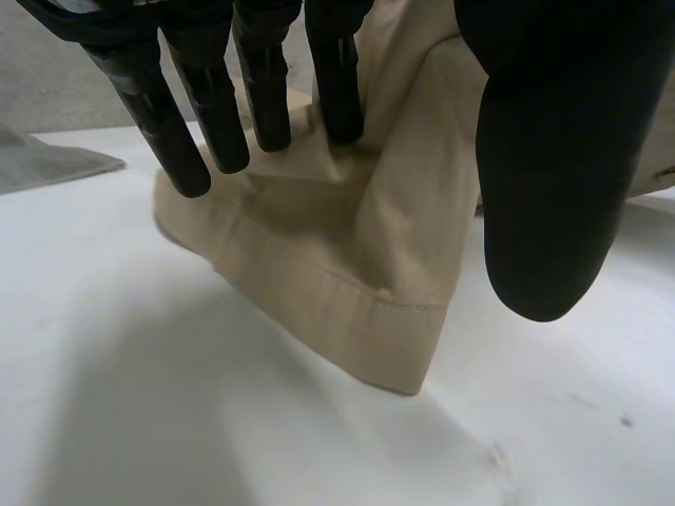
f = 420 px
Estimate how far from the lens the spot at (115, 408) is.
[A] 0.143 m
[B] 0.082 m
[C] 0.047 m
A
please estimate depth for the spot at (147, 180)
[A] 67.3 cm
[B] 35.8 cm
B
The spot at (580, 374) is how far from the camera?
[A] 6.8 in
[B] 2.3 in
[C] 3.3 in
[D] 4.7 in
A
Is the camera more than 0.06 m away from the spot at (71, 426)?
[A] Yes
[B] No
A
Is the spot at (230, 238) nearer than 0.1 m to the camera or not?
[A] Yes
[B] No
B
